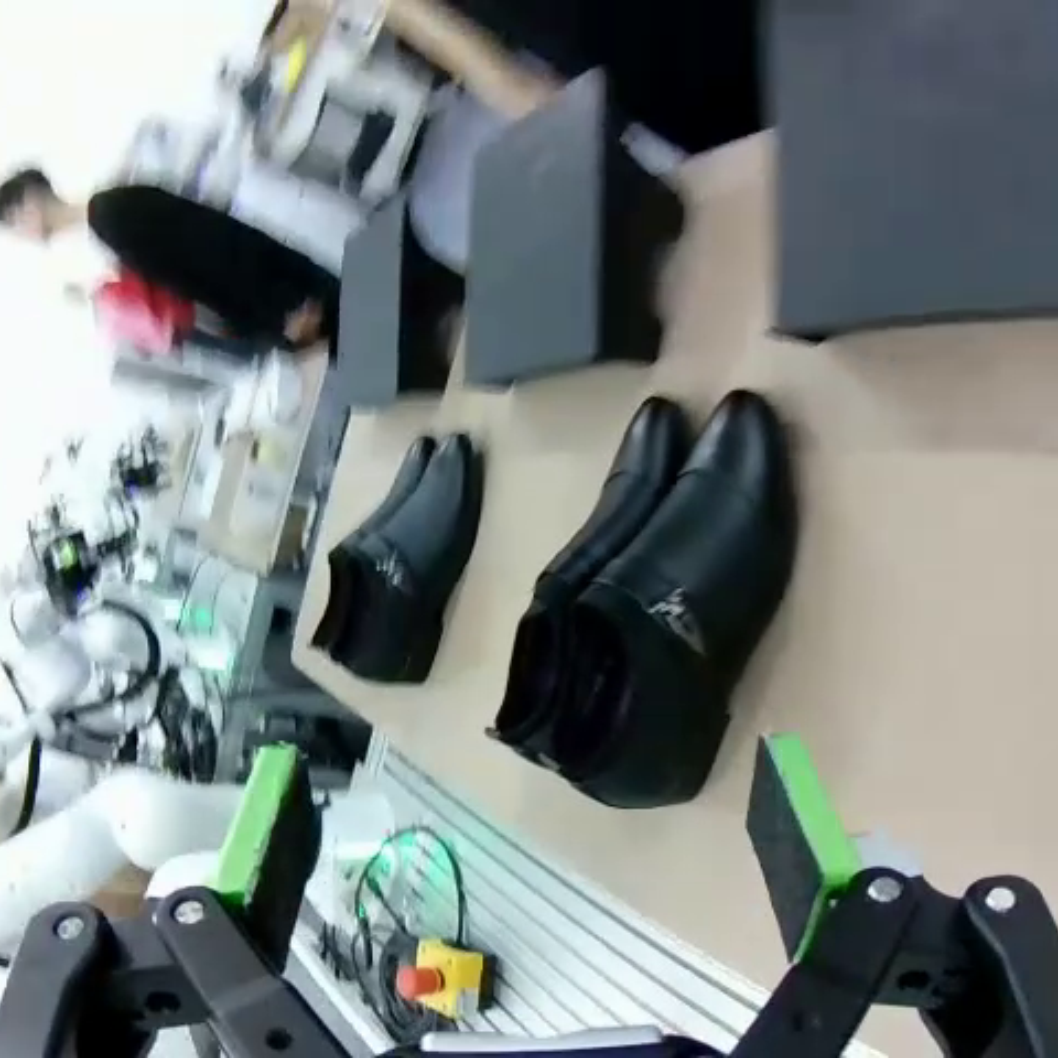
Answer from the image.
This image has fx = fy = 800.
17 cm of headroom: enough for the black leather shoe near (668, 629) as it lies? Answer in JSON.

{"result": true}

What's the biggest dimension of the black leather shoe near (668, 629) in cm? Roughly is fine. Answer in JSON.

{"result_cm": 27}

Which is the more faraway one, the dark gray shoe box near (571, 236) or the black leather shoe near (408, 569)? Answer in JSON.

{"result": "black leather shoe"}

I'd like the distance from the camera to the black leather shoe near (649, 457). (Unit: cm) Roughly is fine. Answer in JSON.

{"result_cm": 54}

